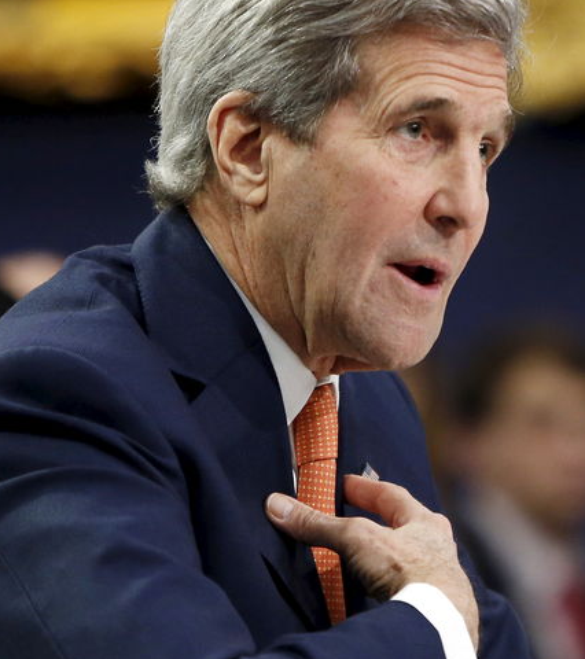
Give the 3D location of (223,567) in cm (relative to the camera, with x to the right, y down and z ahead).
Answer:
(-7, 23, 398)

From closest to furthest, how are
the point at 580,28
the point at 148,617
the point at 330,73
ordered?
the point at 148,617 < the point at 330,73 < the point at 580,28

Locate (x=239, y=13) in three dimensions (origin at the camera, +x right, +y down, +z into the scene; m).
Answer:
(-0.06, -0.33, 4.27)

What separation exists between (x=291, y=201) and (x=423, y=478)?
2.41 ft

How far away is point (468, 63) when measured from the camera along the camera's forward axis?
169 inches

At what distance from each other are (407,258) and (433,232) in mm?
40

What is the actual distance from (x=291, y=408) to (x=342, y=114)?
0.38 meters

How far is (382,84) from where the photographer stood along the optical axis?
13.8ft

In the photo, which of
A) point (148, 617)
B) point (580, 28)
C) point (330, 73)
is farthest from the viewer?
point (580, 28)

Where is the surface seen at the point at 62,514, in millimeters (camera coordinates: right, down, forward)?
(-207, 166, 3639)

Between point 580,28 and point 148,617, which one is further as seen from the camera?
point 580,28

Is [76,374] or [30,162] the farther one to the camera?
[30,162]

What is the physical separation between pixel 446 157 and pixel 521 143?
20.3 ft

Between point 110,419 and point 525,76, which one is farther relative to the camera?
point 525,76

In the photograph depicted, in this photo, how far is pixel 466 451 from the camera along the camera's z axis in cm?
984

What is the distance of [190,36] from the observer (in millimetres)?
4409

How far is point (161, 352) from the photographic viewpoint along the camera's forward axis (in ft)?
13.7

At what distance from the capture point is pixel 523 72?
470cm

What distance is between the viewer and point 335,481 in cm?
450

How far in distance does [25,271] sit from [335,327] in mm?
3602

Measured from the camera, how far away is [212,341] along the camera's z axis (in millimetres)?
4259

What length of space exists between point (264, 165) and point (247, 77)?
107 millimetres

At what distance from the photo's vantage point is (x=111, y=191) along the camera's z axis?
10780 mm
